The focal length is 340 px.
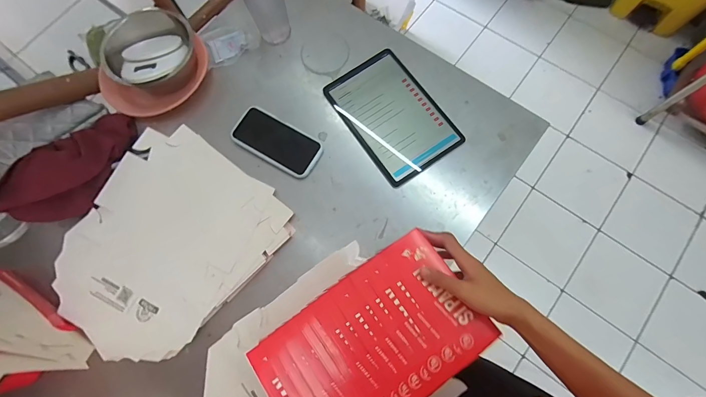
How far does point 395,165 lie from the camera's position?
0.62 metres

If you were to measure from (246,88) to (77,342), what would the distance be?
0.53m

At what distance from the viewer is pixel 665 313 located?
1.29 metres

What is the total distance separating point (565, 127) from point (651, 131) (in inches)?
13.44

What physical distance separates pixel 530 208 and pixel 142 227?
1.39m

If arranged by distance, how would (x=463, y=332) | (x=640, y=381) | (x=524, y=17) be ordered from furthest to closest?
(x=524, y=17), (x=640, y=381), (x=463, y=332)

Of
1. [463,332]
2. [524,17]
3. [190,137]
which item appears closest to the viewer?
[463,332]

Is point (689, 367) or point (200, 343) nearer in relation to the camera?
point (200, 343)

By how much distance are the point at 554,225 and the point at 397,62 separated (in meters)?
1.12

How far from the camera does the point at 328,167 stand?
2.059 ft

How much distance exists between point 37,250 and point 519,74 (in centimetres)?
185.8

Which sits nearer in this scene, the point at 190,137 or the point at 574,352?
the point at 574,352

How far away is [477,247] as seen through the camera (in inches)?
54.52

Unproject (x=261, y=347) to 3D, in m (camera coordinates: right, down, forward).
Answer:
(-0.119, 0.193, 0.437)

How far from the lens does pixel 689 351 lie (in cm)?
125.3

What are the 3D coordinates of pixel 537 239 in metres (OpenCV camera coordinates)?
(0.786, 0.176, 1.438)

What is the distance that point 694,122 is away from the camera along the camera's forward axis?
51.77 inches

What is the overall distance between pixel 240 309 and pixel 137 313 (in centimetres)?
16.5

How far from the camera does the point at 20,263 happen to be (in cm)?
61.4

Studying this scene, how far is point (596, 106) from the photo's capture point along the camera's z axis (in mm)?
1477

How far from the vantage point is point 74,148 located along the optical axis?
56.5 centimetres

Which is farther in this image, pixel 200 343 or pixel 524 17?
pixel 524 17

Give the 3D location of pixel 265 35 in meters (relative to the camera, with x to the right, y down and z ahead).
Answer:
(-0.182, -0.337, 0.699)
